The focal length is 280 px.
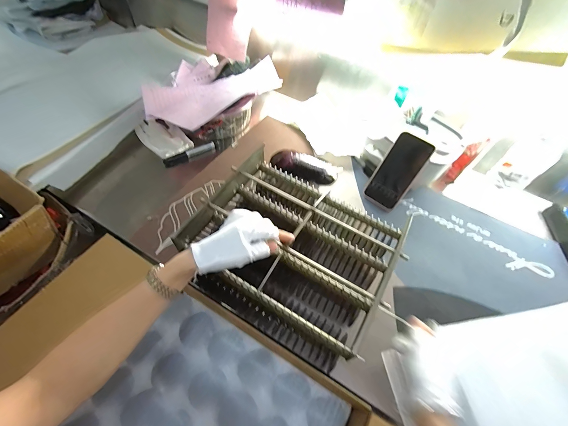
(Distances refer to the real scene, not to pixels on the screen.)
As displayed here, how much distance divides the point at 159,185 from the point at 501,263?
1.15 meters

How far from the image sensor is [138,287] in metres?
0.36

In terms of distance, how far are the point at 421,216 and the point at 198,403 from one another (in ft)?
1.85

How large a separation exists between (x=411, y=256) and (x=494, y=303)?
6.06 inches

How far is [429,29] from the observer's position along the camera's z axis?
22.28 inches

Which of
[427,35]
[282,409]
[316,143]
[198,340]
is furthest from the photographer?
[316,143]

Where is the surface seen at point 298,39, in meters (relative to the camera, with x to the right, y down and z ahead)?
(0.043, -0.507, 0.808)

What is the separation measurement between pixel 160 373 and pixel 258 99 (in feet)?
2.29

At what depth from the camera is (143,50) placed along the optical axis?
881 mm

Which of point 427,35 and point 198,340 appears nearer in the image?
point 198,340

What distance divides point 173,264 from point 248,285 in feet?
0.38

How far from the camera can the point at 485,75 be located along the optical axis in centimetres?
56.2

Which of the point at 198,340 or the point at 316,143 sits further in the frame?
the point at 316,143

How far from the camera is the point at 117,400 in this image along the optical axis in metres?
0.46

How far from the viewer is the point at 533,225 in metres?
0.65

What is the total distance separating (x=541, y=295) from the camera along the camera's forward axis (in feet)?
1.69

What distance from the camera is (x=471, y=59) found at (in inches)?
22.23

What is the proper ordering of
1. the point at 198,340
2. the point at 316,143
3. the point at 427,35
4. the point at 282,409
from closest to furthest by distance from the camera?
the point at 282,409 → the point at 198,340 → the point at 427,35 → the point at 316,143

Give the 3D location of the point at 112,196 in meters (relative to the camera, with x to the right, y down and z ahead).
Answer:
(-0.679, -0.064, 1.098)

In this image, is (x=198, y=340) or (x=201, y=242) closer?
(x=201, y=242)

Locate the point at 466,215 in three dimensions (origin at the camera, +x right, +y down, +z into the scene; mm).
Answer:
(409, 6, 624)

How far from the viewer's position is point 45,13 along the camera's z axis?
86.6cm

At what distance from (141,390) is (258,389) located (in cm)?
19.8
